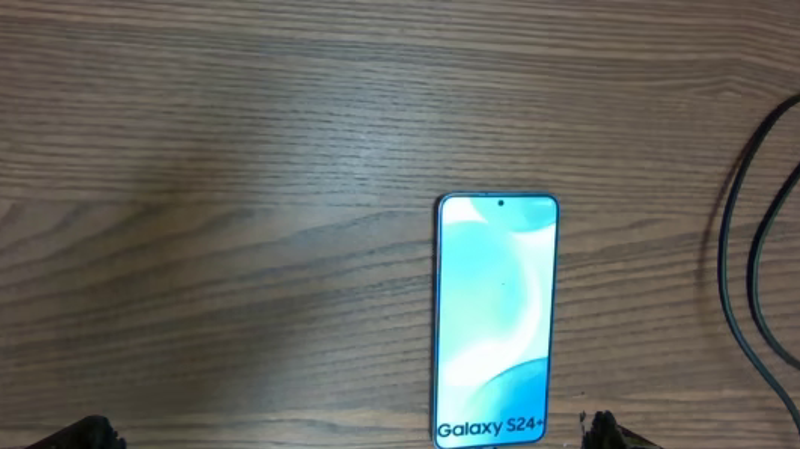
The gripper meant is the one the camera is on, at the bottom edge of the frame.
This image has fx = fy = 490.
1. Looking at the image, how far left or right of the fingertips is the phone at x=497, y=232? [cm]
Right by 8.3 centimetres
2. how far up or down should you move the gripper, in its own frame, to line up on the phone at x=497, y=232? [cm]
Down by 3.4 centimetres
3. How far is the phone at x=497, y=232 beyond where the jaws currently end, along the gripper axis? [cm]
About 19.8 centimetres
